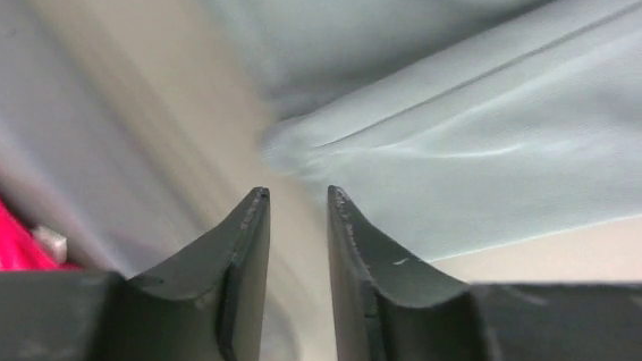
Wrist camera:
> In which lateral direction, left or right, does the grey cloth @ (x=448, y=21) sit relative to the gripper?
Easy: right.
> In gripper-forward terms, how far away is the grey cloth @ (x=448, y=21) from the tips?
Roughly 8.1 centimeters ahead of the tips.
